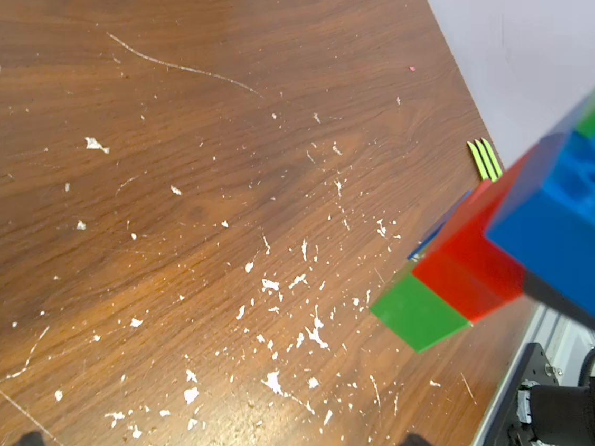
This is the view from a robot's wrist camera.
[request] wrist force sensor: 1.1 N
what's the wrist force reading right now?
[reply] 1.1 N
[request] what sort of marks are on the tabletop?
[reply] it has a wood grain pattern with lots of pale chips and scratches.
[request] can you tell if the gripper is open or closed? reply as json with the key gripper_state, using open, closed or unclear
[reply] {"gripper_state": "unclear"}
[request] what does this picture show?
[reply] a scuffed brown wood-look surface with some red, green and blue blocks on the right side, seen up close from a robot or gripper camera.
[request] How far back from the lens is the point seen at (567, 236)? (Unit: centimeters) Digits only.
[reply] 10.2
